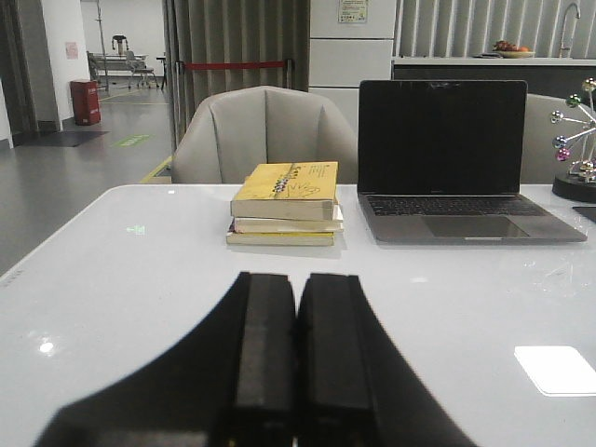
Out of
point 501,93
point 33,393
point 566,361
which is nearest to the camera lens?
point 33,393

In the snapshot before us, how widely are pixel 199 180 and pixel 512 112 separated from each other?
689 millimetres

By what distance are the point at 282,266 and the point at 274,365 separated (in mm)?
511

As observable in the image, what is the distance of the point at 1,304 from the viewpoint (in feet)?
1.657

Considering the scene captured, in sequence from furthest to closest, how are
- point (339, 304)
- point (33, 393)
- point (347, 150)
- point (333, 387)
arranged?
point (347, 150) > point (33, 393) > point (339, 304) > point (333, 387)

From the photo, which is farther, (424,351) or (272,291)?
(424,351)

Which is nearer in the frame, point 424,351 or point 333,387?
point 333,387

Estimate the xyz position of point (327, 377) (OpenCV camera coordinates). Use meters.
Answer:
(0.005, 0.030, 0.078)

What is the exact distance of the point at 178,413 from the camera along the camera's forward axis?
64 millimetres

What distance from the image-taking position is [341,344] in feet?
0.284

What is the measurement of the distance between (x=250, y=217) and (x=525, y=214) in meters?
0.445

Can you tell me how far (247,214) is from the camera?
64.5 centimetres

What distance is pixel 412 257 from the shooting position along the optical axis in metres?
0.616

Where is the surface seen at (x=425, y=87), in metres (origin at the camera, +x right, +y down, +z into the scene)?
(0.224, -0.205, 0.814)

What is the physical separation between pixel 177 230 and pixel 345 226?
26.0 cm

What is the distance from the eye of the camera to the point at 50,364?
0.411 metres

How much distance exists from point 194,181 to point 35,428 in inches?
30.71

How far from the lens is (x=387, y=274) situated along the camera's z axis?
570 millimetres

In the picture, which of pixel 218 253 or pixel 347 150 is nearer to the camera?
pixel 218 253

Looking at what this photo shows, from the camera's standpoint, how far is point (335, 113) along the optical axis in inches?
47.34

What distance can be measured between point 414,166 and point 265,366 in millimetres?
794

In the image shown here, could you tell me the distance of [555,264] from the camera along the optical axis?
59.9cm

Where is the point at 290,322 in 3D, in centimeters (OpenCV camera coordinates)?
(-0.2, 2.5, 9.6)
